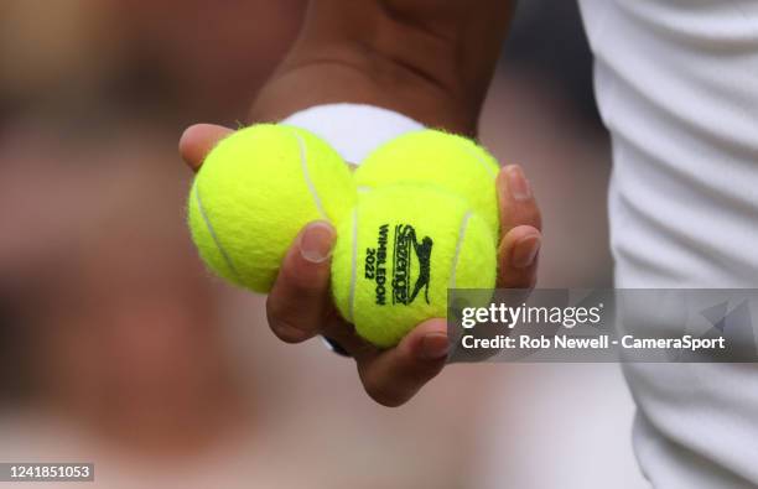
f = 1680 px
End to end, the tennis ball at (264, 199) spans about 2.6 inches.
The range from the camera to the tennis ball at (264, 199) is 26.1 inches.
